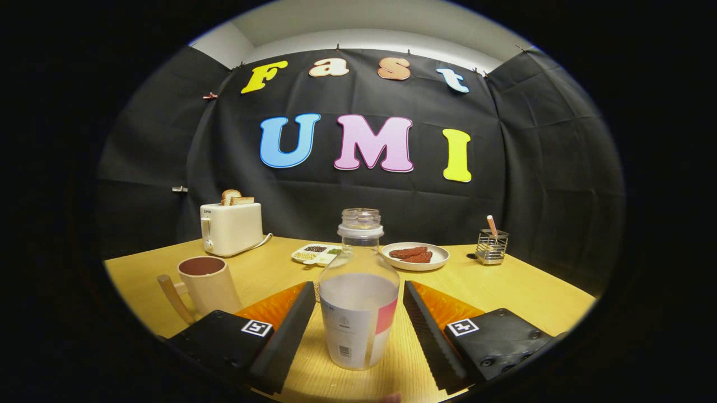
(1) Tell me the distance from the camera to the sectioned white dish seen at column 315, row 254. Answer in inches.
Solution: 17.9 inches from the camera.
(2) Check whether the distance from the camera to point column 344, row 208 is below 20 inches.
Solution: no
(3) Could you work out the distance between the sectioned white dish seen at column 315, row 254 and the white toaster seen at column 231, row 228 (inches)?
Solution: Around 10.4 inches.
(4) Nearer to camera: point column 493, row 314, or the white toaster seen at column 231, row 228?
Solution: Point column 493, row 314 is closer.
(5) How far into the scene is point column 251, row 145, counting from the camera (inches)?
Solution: About 30.1 inches from the camera.
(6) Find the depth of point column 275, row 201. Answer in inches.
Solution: Maybe 30.8 inches.
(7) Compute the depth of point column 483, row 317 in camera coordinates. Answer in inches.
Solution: About 2.6 inches from the camera.
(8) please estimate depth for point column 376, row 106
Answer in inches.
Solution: Depth: 29.3 inches.
